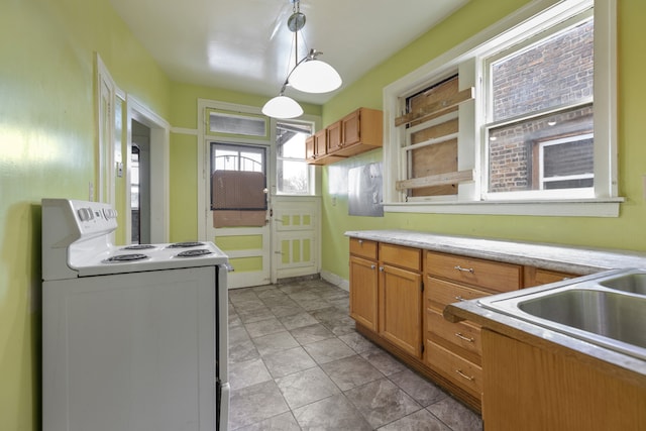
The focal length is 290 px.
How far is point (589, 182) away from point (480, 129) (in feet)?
2.68

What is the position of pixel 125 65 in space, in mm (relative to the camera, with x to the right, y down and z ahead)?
(-1693, -1290, 2453)

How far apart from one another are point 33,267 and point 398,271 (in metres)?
1.96

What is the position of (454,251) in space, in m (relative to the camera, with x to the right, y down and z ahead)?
(0.76, 0.21, 1.65)

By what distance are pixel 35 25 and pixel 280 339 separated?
2.43m

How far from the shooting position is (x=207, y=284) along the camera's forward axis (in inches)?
51.9

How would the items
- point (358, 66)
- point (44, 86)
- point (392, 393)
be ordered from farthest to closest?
point (358, 66)
point (392, 393)
point (44, 86)

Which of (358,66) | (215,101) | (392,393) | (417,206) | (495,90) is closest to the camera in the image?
(392,393)

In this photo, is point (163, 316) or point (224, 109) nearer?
point (163, 316)

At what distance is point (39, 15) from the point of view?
1141mm

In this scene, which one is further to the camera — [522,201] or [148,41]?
[148,41]

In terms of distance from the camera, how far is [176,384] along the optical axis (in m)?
1.25

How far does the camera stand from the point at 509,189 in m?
2.10

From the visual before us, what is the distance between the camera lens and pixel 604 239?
155 centimetres

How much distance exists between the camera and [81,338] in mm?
1125

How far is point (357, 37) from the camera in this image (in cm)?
279

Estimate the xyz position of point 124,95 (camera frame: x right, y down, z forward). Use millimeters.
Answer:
(-1658, -1004, 2391)

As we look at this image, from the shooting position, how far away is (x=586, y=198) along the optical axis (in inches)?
62.6

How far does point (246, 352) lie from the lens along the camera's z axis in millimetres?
2307

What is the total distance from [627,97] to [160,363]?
8.51 ft

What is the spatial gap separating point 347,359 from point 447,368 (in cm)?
76

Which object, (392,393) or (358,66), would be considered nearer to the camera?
(392,393)

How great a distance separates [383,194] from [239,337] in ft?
6.78
